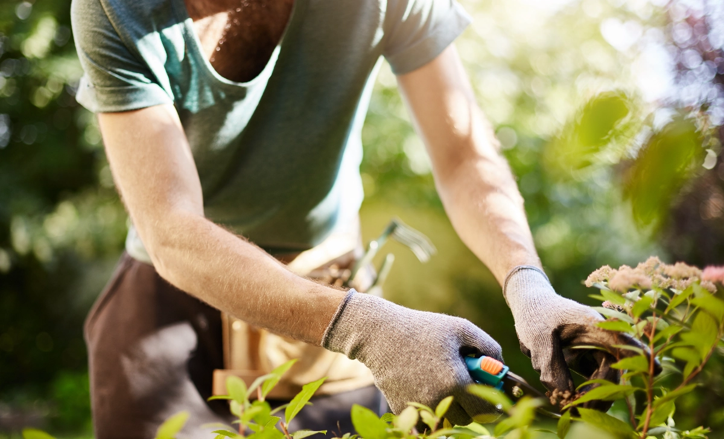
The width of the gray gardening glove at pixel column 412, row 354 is 96 mm.
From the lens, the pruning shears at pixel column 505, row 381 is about 741 mm away.
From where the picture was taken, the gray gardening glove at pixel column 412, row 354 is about 749 mm away.
